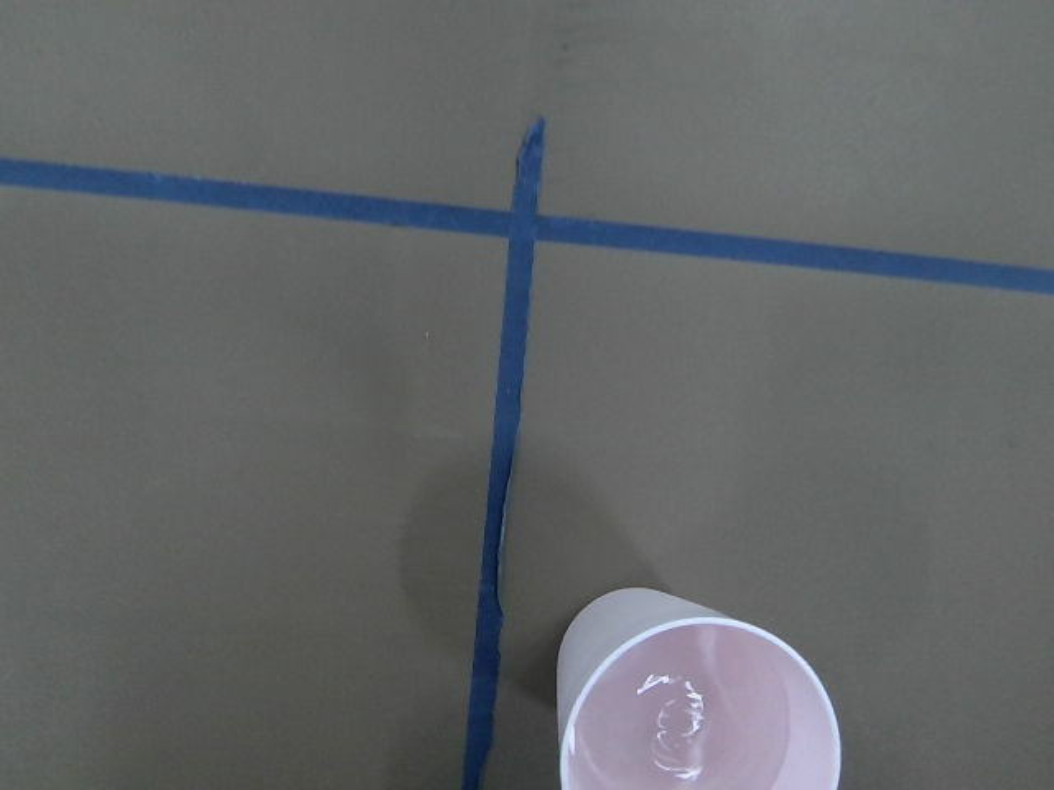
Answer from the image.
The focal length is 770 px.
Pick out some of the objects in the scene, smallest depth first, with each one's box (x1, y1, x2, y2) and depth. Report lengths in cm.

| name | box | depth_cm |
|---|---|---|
| blue tape | [0, 158, 511, 237] | 27.3 |
| white plastic cup | [557, 588, 840, 790] | 28.5 |
| blue tape | [463, 120, 545, 790] | 28.7 |
| blue tape | [537, 216, 1054, 295] | 29.0 |

